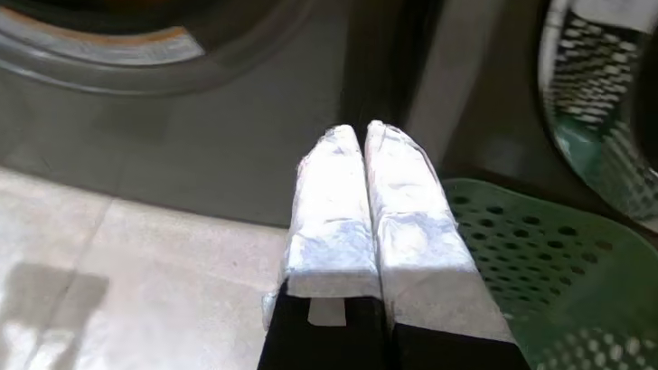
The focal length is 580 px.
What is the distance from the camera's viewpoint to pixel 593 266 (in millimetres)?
652

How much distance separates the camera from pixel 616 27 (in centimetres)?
40.3

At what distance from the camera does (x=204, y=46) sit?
0.603 m

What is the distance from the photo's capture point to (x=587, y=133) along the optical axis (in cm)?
50.1

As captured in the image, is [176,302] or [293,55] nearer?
[293,55]

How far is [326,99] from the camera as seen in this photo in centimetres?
60.3

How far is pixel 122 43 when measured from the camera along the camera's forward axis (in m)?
0.625

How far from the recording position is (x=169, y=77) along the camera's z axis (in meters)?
0.628

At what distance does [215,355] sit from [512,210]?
1.437 feet

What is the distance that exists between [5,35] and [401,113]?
447mm

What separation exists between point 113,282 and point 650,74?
714 mm

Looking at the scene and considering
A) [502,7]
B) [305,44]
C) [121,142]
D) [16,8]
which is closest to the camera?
[502,7]

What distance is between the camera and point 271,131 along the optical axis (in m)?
0.669

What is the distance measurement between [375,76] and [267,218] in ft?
1.135

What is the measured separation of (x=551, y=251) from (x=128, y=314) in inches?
22.01

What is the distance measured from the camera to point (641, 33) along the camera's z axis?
1.311 ft

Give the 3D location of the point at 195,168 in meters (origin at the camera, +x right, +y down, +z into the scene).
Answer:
(-0.175, -0.022, 0.768)

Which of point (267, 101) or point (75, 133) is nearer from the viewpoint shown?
point (267, 101)

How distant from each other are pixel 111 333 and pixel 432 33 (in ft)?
1.936

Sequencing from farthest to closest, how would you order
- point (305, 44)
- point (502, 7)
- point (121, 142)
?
point (121, 142)
point (305, 44)
point (502, 7)

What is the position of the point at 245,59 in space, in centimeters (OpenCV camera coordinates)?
(-8.3, -12.6, 57.9)

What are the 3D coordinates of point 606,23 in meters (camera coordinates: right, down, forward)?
(0.191, -0.111, 0.404)
